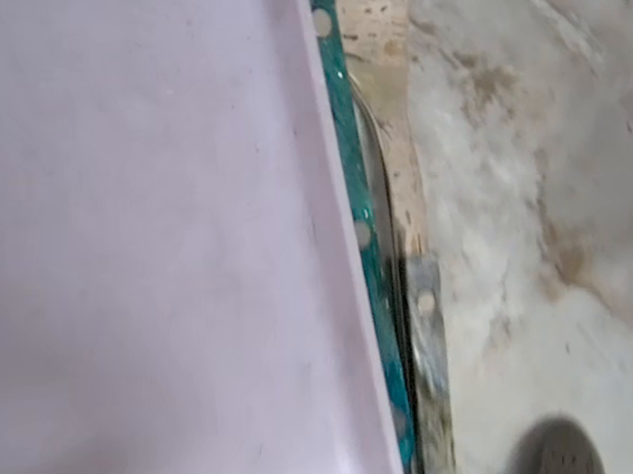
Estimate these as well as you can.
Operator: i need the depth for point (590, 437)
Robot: 20.8 cm.
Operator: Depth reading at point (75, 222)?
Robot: 12.1 cm.
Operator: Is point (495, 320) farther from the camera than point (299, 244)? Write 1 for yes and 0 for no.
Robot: 1
